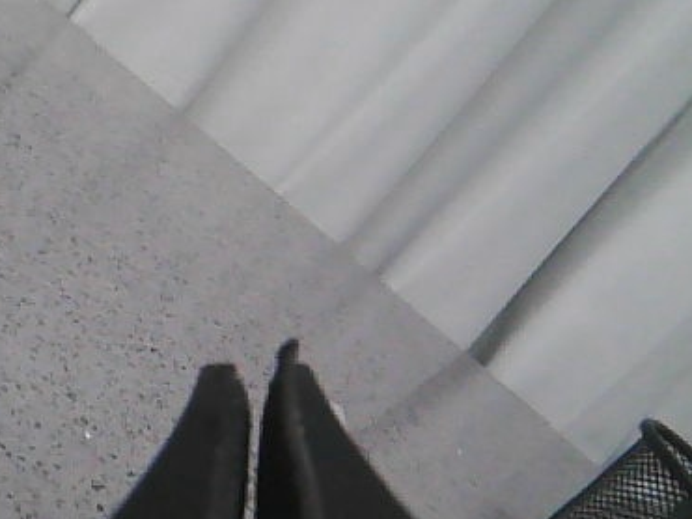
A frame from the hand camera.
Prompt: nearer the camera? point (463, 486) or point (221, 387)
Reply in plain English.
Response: Between point (463, 486) and point (221, 387), the one closer to the camera is point (221, 387).

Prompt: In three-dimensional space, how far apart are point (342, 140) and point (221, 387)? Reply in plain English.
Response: Measured point to point, point (342, 140) and point (221, 387) are 56.6cm apart.

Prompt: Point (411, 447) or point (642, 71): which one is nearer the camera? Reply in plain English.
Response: Checking point (411, 447) against point (642, 71), the one with less depth is point (411, 447).

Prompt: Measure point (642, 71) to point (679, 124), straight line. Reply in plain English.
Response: A straight line from point (642, 71) to point (679, 124) would be 9.0cm long.

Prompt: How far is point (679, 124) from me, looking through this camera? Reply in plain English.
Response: The camera is separated from point (679, 124) by 72.4cm.

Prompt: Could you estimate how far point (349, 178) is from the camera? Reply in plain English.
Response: Relative to the camera, point (349, 178) sits at a depth of 67.5cm.

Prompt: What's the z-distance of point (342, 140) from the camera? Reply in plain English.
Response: In camera coordinates, point (342, 140) has a depth of 66.1cm.

